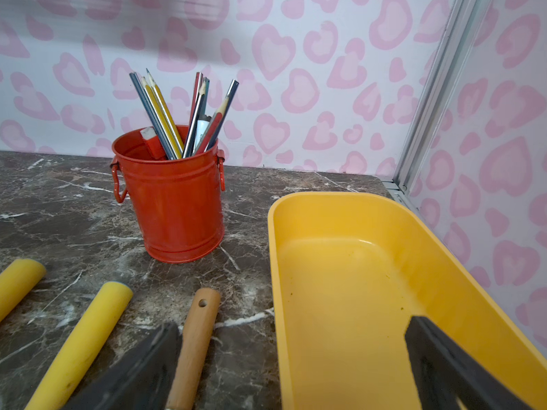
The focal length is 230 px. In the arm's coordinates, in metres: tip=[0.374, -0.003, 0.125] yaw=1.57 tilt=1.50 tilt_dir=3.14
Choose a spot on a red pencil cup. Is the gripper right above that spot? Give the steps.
Red pencil cup: pixel (174, 192)
Where the gripper would land: (290, 394)
Offset right in the picture ≈ -0.110 m
Offset up in the picture ≈ 0.133 m
Picture right, in the arm's axes = (cos(yaw), sin(yaw)) = (cos(1.57), sin(1.57)) = (0.001, 1.000)
Picture up, in the arm's axes = (-sin(yaw), cos(yaw)) = (-1.000, 0.001)
Move = offset right * picture right + offset up * picture up = -0.110 * (0.001, 1.000) + 0.133 * (-1.000, 0.001) = (-0.133, -0.110) m
New position = tip + move = (0.374, -0.003) + (-0.133, -0.110) = (0.241, -0.113) m
Distance to move = sqrt((-0.133)^2 + (-0.110)^2) = 0.173 m
Lined up (within 0.02 m)? 0.173 >= 0.02, so no
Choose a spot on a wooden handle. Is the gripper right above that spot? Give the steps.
Wooden handle: pixel (199, 324)
Where the gripper would land: (290, 394)
Offset right in the picture ≈ -0.068 m
Offset up in the picture ≈ 0.055 m
Picture right, in the arm's axes = (cos(yaw), sin(yaw)) = (cos(1.57), sin(1.57)) = (0.001, 1.000)
Picture up, in the arm's axes = (-sin(yaw), cos(yaw)) = (-1.000, 0.001)
Move = offset right * picture right + offset up * picture up = -0.068 * (0.001, 1.000) + 0.055 * (-1.000, 0.001) = (-0.055, -0.068) m
New position = tip + move = (0.374, -0.003) + (-0.055, -0.068) = (0.319, -0.071) m
Distance to move = sqrt((-0.055)^2 + (-0.068)^2) = 0.087 m
Lined up (within 0.02 m)? 0.087 >= 0.02, so no
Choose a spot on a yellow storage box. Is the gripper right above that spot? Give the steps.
Yellow storage box: pixel (364, 269)
Where the gripper would land: (290, 394)
Offset right in the picture ≈ 0.093 m
Offset up in the picture ≈ 0.145 m
Picture right, in the arm's axes = (cos(yaw), sin(yaw)) = (cos(1.57), sin(1.57)) = (0.001, 1.000)
Picture up, in the arm's axes = (-sin(yaw), cos(yaw)) = (-1.000, 0.001)
Move = offset right * picture right + offset up * picture up = 0.093 * (0.001, 1.000) + 0.145 * (-1.000, 0.001) = (-0.145, 0.093) m
New position = tip + move = (0.374, -0.003) + (-0.145, 0.093) = (0.229, 0.090) m
Distance to move = sqrt((-0.145)^2 + 0.093^2) = 0.172 m
Lined up (within 0.02 m)? 0.172 >= 0.02, so no
